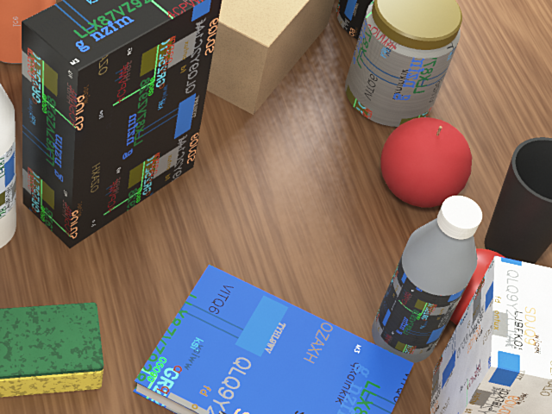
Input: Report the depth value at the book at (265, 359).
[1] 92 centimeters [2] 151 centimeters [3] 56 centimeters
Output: 1
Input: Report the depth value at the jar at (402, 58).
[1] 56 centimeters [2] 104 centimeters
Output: 2
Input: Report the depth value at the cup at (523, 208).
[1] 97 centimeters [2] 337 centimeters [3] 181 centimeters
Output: 1
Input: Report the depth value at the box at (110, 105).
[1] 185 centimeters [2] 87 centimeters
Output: 2
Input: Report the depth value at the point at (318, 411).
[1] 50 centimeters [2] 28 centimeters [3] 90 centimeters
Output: 3
